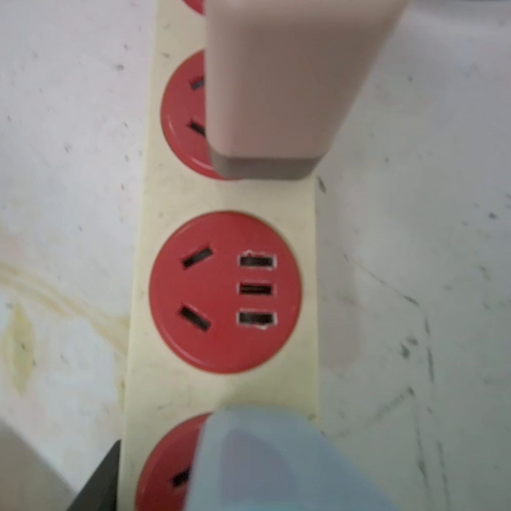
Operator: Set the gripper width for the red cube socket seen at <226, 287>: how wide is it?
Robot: 1.4 inches.
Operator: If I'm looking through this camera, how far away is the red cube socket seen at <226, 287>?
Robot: 3.0 inches.
